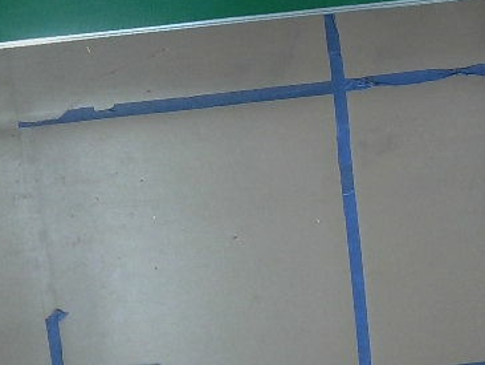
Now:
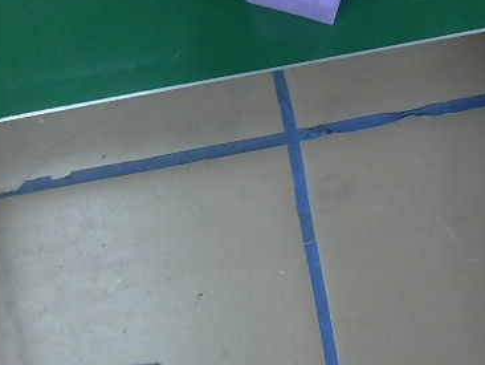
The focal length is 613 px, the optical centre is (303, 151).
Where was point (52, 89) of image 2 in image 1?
[112, 10]
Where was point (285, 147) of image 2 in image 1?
[331, 97]
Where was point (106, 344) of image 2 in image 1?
[137, 280]
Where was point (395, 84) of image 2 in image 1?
[446, 40]
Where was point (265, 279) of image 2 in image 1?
[301, 227]
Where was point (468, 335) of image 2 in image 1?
out of view
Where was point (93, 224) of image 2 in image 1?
[133, 159]
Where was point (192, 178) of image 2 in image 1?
[236, 120]
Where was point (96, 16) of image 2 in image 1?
out of view
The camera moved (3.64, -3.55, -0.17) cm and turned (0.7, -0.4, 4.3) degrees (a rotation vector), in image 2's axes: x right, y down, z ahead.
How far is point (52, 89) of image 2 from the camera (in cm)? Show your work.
Match in image 1: (112, 10)
Lens distortion: small
With the camera's turn undone = (112, 10) rotated by (-0.7, 0.4, -4.3) degrees = (107, 33)
Shift in y = 33 − 89 = -56 px
Pixels from centre = 33 − 151 = -118 px
Depth = (focal length × move down − pixels from centre × move ahead) / shift = (613 × (-3.55) − (-118) × (-0.17)) / (-56) = (-2176.15 − 20.06) / (-56) = -2196.21 / (-56) = 39.2 cm
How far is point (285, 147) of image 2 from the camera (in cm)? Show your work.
Match in image 1: (331, 97)
Lens distortion: small
With the camera's turn undone = (331, 97) rotated by (-0.7, 0.4, -4.3) degrees = (331, 102)
Shift in x = 331 − 285 = 46 px
Pixels from centre = 331 − 303 = 28 px
Depth = (focal length × move right − pixels from centre × move ahead) / shift = (613 × 3.64 − 28 × (-0.17)) / 46 = (2231.32 − (-4.76)) / 46 = 2236.08 / 46 = 48.6 cm
